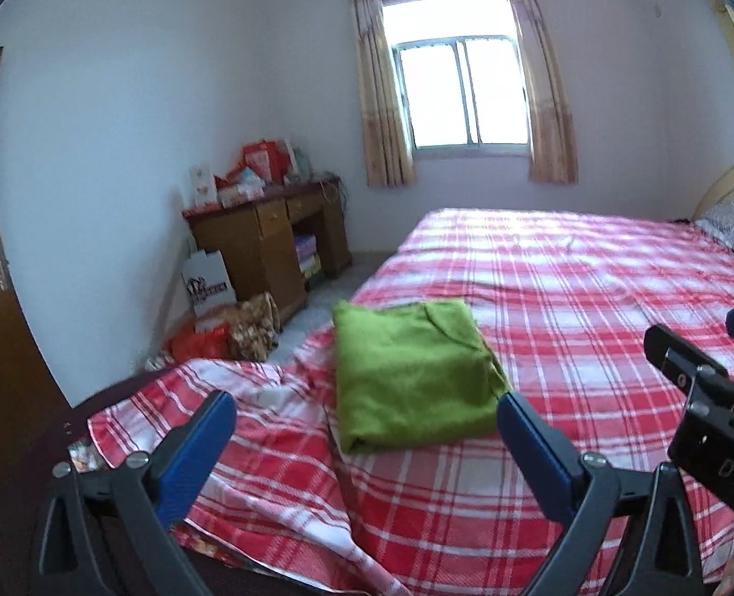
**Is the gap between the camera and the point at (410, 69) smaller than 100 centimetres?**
no

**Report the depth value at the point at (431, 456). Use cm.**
That's 30.0 centimetres.

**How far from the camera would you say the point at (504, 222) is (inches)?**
I'd say 48.4 inches.

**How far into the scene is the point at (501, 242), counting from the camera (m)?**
It's about 0.959 metres away.

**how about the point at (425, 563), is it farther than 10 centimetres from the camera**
yes

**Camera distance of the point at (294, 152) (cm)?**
Maybe 237.9 centimetres.

